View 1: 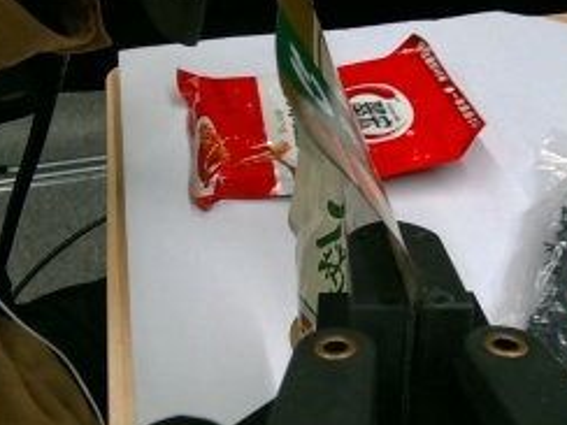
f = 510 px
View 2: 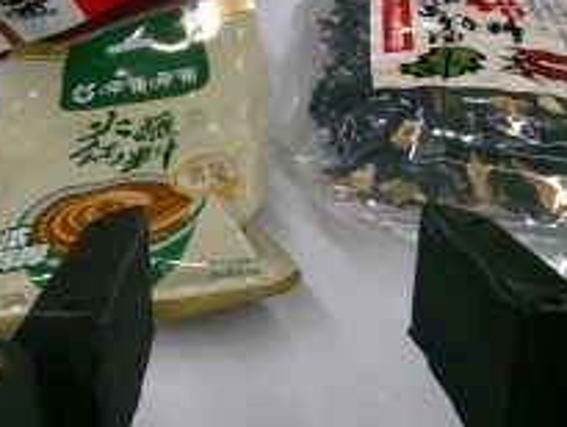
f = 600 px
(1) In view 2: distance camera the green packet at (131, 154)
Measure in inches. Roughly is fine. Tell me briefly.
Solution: Roughly 10 in from the viewpoint.
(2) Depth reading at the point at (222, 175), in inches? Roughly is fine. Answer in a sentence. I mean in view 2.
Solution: The depth is 9 in.
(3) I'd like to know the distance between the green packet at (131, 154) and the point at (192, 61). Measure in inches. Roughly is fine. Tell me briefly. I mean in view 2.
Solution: Around 3 in, point to point.
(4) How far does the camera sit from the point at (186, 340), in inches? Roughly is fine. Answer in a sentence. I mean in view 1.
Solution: It's about 11 in away.
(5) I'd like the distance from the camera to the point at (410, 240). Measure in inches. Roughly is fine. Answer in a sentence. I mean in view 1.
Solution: It's roughly 4 in from the lens.
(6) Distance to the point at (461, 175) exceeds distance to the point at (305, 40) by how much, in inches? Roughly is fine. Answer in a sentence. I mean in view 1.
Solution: It's 10 in deeper.
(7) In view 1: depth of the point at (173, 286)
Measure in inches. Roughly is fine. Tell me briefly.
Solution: Roughly 12 in.
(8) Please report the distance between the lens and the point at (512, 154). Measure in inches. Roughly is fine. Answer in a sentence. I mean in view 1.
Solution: It's 15 in away.
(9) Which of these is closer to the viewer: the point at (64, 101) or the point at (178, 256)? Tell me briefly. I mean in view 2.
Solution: The point at (178, 256).
